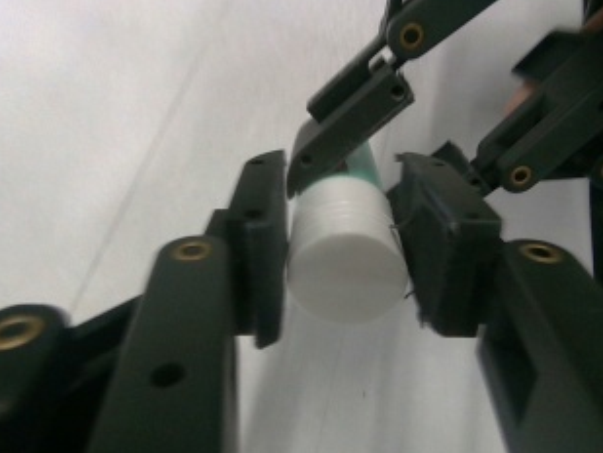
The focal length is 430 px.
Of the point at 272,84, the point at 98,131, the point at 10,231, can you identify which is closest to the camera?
the point at 10,231

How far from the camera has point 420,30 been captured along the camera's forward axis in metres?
0.10

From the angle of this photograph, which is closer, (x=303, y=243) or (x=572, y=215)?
(x=303, y=243)

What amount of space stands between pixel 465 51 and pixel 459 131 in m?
0.06

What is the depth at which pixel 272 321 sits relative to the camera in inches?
3.08

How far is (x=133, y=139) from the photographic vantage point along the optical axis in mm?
172

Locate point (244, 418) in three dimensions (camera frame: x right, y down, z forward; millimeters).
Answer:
(-19, 64, 141)

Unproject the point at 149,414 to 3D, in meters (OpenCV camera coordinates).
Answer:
(-0.016, 0.019, 0.044)

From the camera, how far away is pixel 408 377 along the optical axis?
157 mm

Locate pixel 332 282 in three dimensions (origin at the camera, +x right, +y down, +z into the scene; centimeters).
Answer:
(0.6, 1.1, 8.1)

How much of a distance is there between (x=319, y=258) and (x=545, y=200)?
0.552 ft

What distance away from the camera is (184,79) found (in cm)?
18.8

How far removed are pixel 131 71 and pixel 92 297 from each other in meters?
0.10

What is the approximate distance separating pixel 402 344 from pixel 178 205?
0.333 ft

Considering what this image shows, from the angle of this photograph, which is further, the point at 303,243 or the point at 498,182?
the point at 498,182

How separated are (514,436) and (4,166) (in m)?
0.18

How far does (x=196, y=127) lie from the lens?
0.18 meters

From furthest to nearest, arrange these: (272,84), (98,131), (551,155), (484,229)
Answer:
1. (272,84)
2. (98,131)
3. (551,155)
4. (484,229)

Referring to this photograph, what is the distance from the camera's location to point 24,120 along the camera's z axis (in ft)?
0.55

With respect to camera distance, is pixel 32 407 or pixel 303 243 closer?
pixel 32 407

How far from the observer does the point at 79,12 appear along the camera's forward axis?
0.626ft

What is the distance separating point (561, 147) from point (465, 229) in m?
0.05

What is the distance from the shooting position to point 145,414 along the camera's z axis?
4.4 cm
